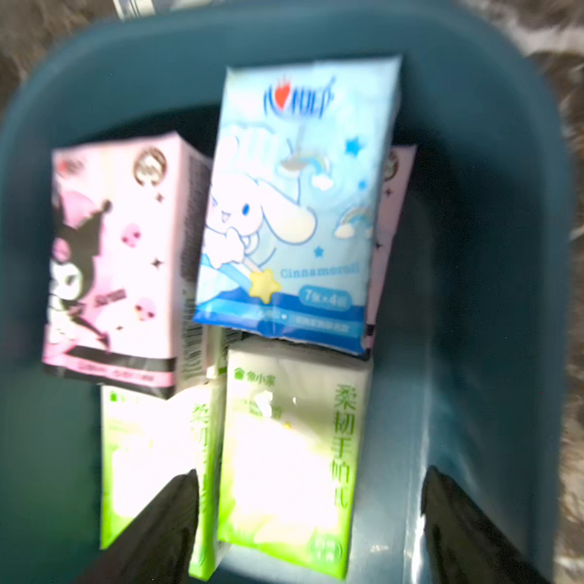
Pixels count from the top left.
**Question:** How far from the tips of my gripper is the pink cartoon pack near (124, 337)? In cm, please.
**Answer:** Around 6.9cm to the pink cartoon pack near (124, 337).

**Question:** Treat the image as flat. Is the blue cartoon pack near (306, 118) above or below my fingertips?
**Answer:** The blue cartoon pack near (306, 118) appears above the fingertips in the image.

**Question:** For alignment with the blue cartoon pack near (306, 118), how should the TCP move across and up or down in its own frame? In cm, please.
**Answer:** The alignment correction needed for the blue cartoon pack near (306, 118) in the tool frame is 0.1cm to the left and 8.9cm up.

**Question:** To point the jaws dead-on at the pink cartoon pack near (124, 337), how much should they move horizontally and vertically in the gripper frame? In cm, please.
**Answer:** The alignment correction needed for the pink cartoon pack near (124, 337) in the tool frame is 5.7cm to the left and 3.3cm up.

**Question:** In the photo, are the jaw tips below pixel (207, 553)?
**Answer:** No.

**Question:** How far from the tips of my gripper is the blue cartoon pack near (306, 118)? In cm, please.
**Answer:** Around 9.8cm to the blue cartoon pack near (306, 118).

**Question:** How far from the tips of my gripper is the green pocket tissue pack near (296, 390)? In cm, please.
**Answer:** Around 3.1cm to the green pocket tissue pack near (296, 390).

